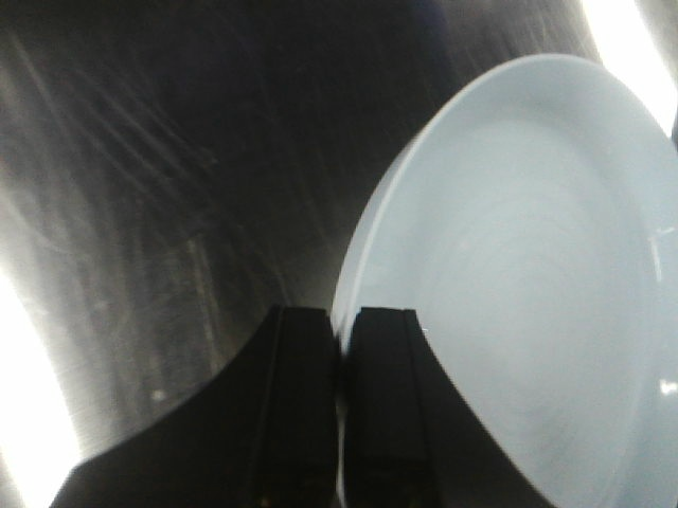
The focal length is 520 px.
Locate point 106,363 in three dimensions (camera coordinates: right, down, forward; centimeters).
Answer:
(-8.5, 5.2, 20.4)

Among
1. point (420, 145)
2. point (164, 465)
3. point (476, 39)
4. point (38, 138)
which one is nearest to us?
point (164, 465)

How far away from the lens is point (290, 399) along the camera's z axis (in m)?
0.081

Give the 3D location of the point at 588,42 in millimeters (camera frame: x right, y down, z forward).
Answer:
(162, -115, 328)

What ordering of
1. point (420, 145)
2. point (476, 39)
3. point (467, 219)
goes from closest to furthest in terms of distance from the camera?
point (420, 145) → point (467, 219) → point (476, 39)

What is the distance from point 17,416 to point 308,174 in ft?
0.491

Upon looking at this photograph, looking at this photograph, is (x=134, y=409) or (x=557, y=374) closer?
(x=557, y=374)

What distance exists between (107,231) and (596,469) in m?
0.195

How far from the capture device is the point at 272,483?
68mm

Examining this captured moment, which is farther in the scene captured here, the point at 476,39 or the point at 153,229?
the point at 476,39

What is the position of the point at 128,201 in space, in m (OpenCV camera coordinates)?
(-0.080, -0.011, 0.212)

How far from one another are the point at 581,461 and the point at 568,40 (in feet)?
0.819

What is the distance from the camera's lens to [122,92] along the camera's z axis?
217 mm

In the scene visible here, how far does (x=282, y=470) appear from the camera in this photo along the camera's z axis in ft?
0.226

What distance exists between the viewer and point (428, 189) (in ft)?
0.468

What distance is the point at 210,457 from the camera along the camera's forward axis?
6.4 centimetres

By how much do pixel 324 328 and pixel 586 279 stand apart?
11.4cm

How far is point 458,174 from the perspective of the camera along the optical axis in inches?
5.84

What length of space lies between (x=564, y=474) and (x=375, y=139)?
0.163 m

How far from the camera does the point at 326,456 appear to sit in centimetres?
7.2

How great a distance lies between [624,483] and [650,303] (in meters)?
0.063

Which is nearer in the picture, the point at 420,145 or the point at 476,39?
the point at 420,145

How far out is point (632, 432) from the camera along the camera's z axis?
0.184 meters
